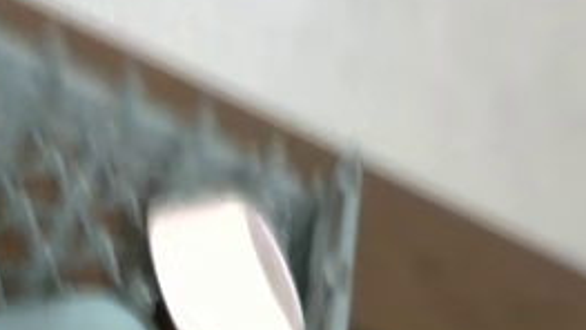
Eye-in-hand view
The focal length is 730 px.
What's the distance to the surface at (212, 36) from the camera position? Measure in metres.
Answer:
0.639 m
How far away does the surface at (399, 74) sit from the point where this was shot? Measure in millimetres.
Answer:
647 mm
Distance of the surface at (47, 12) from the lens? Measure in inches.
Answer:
24.8 in
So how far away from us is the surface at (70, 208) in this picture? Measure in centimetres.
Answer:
47.5 cm
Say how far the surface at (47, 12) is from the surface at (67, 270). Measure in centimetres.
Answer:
27.9 cm
